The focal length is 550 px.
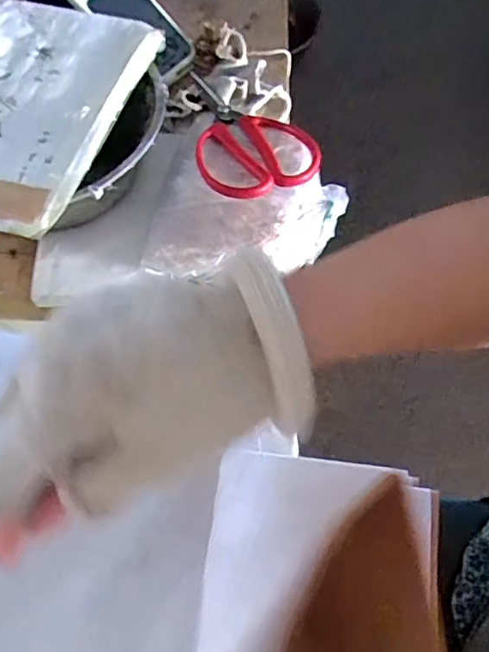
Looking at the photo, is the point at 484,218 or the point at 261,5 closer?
the point at 484,218

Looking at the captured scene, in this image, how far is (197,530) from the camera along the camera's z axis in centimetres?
31.5

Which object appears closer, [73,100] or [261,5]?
[73,100]

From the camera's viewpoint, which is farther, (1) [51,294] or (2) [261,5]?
(2) [261,5]

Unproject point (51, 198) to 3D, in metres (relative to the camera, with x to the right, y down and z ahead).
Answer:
(-0.143, -0.094, 0.405)

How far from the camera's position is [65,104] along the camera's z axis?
44.8 cm

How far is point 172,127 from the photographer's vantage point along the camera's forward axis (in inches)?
21.18

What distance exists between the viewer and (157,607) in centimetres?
31.4

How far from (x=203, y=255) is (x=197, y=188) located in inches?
2.21

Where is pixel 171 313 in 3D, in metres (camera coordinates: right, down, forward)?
(-0.026, -0.005, 0.194)

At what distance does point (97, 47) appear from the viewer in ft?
1.571

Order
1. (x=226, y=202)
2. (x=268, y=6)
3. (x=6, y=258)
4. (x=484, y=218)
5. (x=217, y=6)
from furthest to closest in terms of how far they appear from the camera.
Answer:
(x=217, y=6) → (x=268, y=6) → (x=6, y=258) → (x=226, y=202) → (x=484, y=218)

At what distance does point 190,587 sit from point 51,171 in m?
0.308

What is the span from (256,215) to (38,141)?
0.595 feet

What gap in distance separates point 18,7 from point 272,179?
1.005 feet

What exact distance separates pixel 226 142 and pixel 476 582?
0.394 m

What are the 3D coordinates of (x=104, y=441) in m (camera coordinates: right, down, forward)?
(-0.048, 0.040, 0.188)

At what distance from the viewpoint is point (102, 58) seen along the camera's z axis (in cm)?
47.1

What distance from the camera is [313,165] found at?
42.7 cm

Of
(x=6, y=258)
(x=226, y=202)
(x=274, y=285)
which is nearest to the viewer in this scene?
(x=274, y=285)

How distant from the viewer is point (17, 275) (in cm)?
47.6

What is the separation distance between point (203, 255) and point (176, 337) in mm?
242

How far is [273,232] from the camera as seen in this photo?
424 mm
